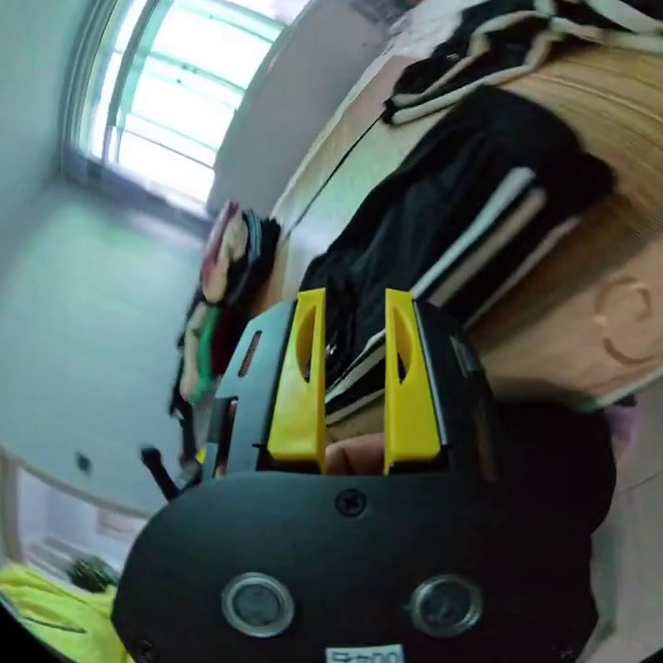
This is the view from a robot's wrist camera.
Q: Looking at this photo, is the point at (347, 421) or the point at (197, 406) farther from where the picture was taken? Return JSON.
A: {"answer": "point at (197, 406)"}
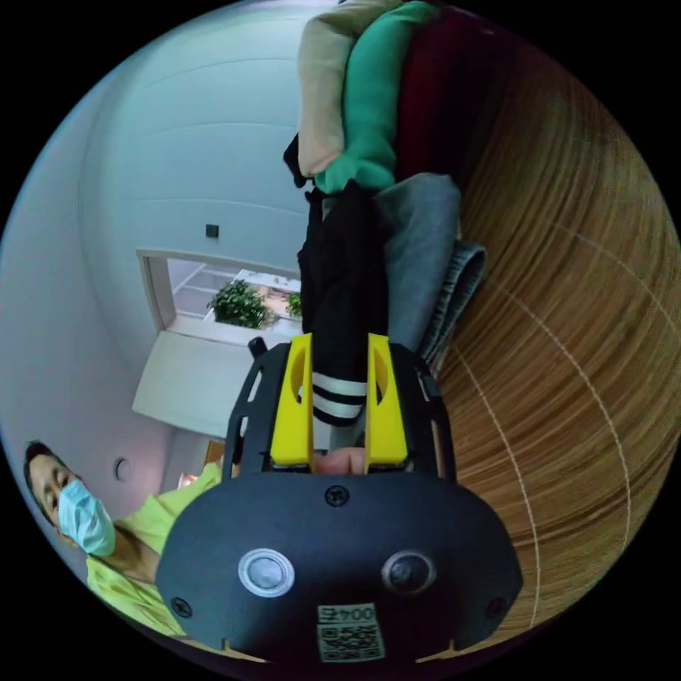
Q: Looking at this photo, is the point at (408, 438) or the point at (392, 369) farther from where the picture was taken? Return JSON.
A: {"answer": "point at (392, 369)"}
